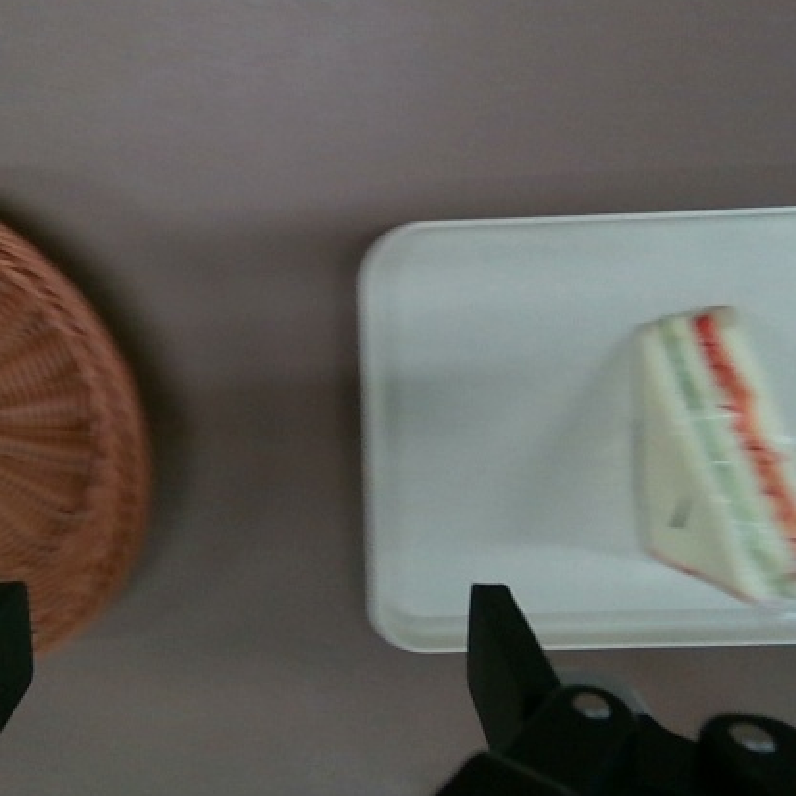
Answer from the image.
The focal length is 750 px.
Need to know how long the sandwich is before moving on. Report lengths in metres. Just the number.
0.149
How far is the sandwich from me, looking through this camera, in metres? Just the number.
0.358
